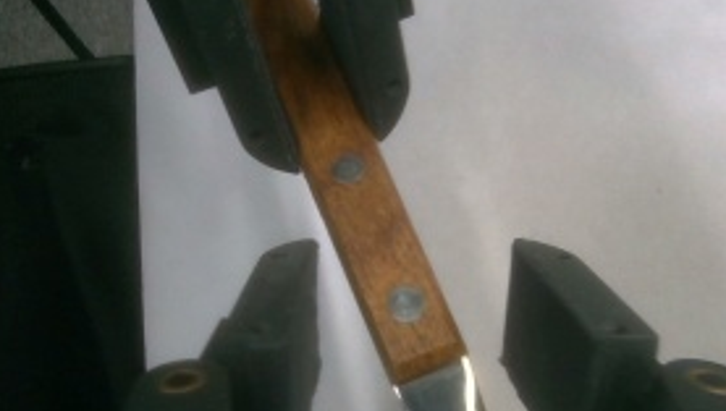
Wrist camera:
1. How far back is the surface at <609, 98> relative to the surface at <682, 273>, as seen by the camera, in cm? A rough figure will do.
approximately 2 cm
2. Can you tell me which is farther away, the handle at <378, 239> or the surface at <632, 179>?
the surface at <632, 179>
3. Distance from camera to the surface at <3, 323>: does it exceed 41 cm?
no
4. From the camera, how far is the surface at <423, 318>, in cm? A rough figure will do.
approximately 9 cm
5. What's the length of the vector from the surface at <609, 98> to the handle at <378, 239>, in cm? A rough figure will do.
approximately 11 cm
6. How far away does the surface at <614, 302> sit from the point where this was shot, in cm? A rough figure will do.
approximately 7 cm
